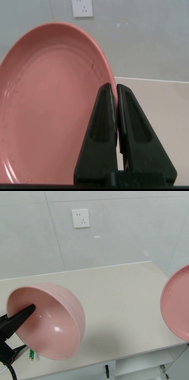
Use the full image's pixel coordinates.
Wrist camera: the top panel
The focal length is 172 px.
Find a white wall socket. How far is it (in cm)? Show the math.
Position in the image: (83, 8)
Opposite edges: (72, 9), (92, 8)
Size in pixels = √((92 - 72)² + (9 - 8)²) = 20 px
Actual size ≈ 8.3 cm
Depth = focal length × actual size / size in pixels = 172 × 8.3 / 20 = 71.4 cm
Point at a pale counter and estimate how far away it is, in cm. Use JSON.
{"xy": [171, 115], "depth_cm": 60.6}
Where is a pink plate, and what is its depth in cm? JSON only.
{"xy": [39, 105], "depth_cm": 18.1}
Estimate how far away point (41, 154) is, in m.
0.172
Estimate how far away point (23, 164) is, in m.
0.180
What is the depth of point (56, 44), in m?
0.169
